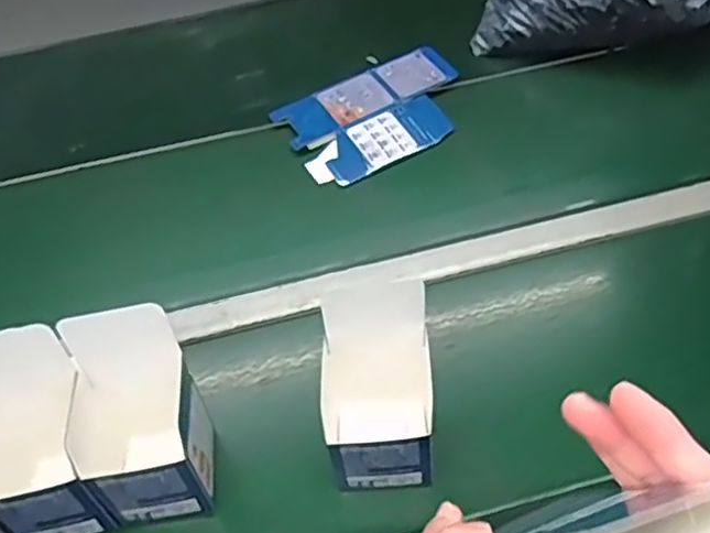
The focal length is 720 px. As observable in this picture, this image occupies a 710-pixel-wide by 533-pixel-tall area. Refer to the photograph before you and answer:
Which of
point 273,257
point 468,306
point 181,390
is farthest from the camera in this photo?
point 273,257

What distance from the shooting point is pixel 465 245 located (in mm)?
785

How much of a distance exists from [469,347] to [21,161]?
0.59 m

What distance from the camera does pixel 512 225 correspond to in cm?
80.5

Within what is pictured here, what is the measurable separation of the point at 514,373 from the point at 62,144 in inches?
24.36

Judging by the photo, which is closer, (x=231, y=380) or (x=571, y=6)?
(x=231, y=380)

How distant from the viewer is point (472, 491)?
63.8cm

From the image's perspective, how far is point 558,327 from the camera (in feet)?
2.36

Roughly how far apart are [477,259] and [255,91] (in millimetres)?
379

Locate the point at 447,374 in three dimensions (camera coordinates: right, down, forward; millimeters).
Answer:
(87, 102, 676)

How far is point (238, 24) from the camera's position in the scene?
1.03m

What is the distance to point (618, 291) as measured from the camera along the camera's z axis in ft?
2.42

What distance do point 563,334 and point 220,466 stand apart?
1.162 feet

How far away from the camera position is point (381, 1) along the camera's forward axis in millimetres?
1026

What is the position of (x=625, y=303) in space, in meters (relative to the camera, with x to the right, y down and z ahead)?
(0.279, 0.038, 0.740)

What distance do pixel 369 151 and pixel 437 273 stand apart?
0.19 meters

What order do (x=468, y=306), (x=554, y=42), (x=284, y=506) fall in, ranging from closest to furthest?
(x=284, y=506) → (x=468, y=306) → (x=554, y=42)

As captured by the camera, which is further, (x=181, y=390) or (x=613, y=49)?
(x=613, y=49)

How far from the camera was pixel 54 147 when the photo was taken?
90.6 centimetres

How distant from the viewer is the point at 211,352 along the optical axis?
2.321 ft

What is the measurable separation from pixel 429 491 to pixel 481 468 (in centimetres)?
5.6

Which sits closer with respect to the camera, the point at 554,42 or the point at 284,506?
the point at 284,506

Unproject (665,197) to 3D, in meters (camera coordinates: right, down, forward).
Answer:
(0.336, -0.074, 0.775)
